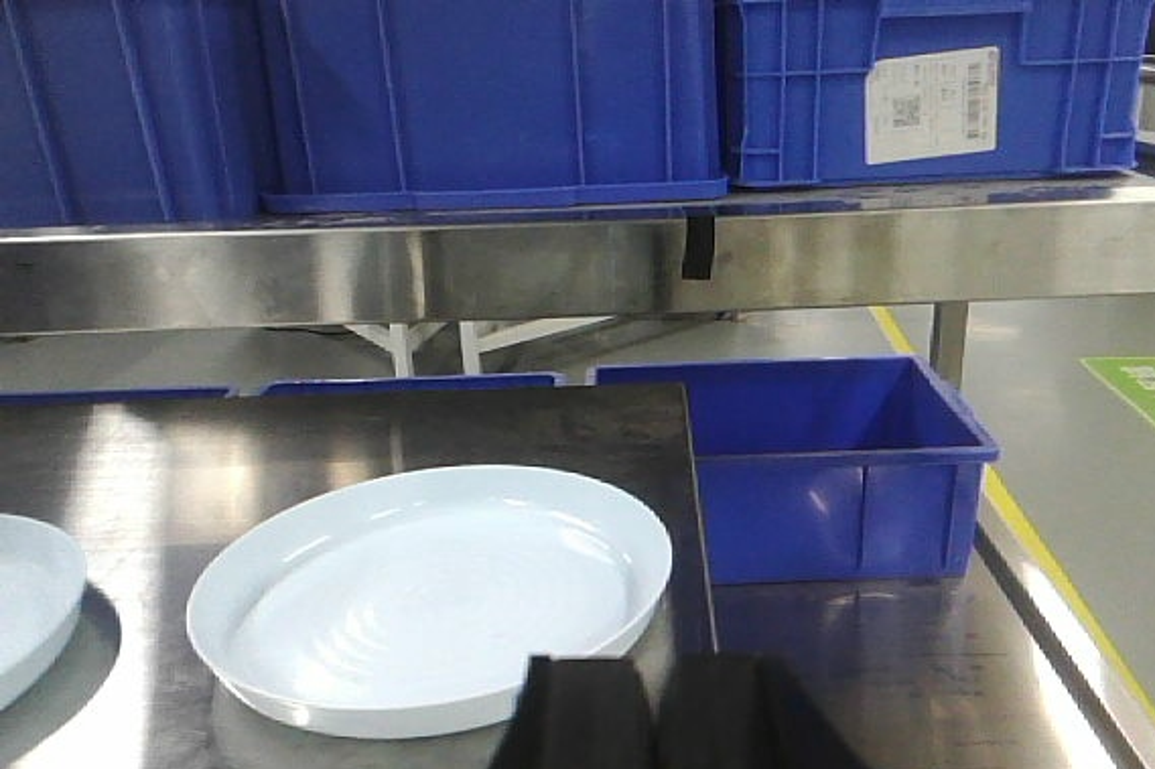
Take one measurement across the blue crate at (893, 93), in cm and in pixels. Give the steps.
Real span ~ 30.5 cm
Edges: (723, 93), (1135, 93)
Span in the image = 1135 - 723 = 412 px
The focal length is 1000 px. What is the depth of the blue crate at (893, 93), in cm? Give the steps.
Distance = focal length * real span / span in the image = 1000 * 30.5 / 412 = 74.0 cm
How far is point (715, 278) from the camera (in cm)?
60.1
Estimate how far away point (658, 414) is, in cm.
57.7
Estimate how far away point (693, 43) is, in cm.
72.6
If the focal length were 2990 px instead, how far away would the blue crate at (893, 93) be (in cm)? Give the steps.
Distance = focal length * real span / span in the image = 2990 * 30.5 / 412 = 221.3 cm
